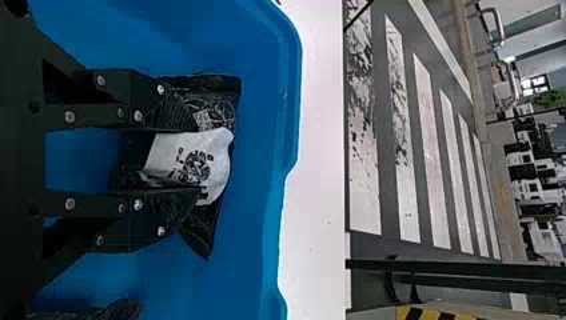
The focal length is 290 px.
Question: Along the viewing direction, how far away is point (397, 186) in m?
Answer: 2.18 metres

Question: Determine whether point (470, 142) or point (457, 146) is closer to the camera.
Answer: point (457, 146)

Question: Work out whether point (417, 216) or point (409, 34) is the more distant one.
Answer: point (409, 34)

